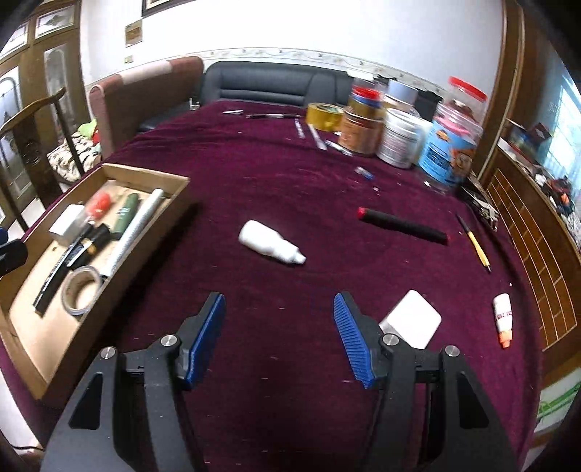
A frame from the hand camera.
1. Please compute the straight-line distance between the maroon worktop near (254, 174) and the white bottle near (271, 246). (in millimetres)
158 mm.
2. Range to the white block near (412, 324) in millimetres?
159 mm.
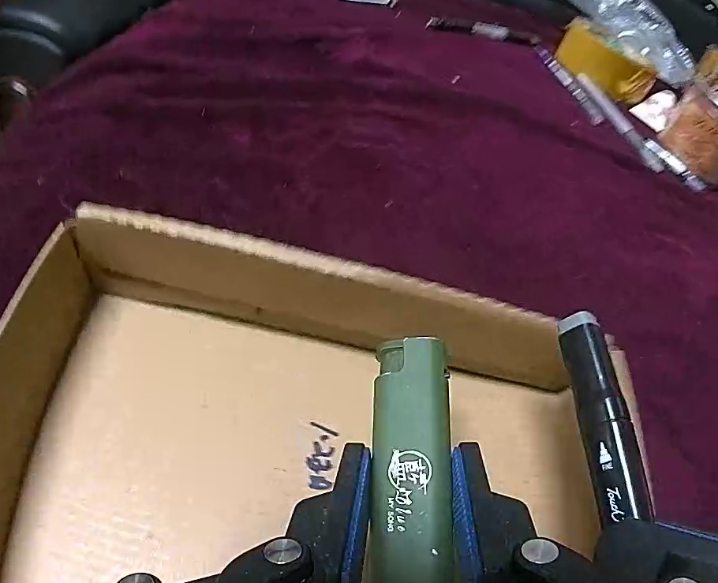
3. Please compute the straight-line distance between the maroon tablecloth near (403, 136) and the open cardboard box near (33, 308). (in millimetres)
218 mm.
4. Range to the green lighter near (409, 435) in millimetres?
109 mm.
